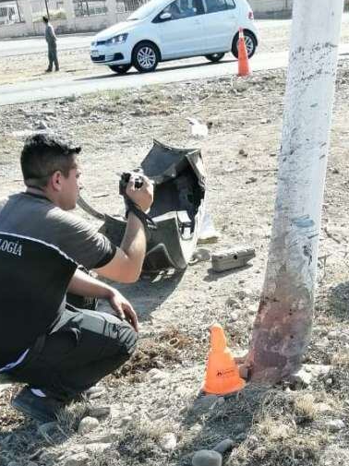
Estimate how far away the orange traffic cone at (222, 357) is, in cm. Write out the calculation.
Edge pixels: (218, 324), (210, 394)
Actual size ≈ 32.1 cm
Size in the image = √((218 - 210)² + (394 - 324)²) = 70 px
Focal length ≈ 730 px
Depth = focal length × actual size / size in the image = 730 × 32.1 / 70 = 334.8 cm
